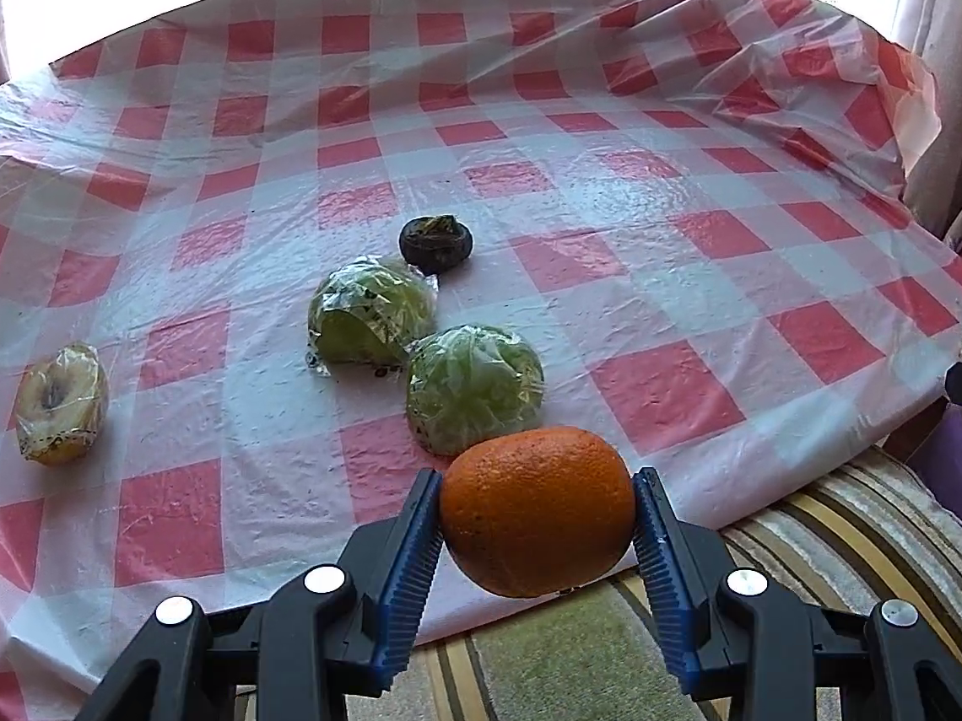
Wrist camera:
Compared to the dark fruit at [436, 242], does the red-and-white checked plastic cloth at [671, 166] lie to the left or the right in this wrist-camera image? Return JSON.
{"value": "right"}
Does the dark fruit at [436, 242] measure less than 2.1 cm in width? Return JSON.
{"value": false}
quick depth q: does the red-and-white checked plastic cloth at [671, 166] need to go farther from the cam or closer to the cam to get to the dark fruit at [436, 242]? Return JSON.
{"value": "closer"}
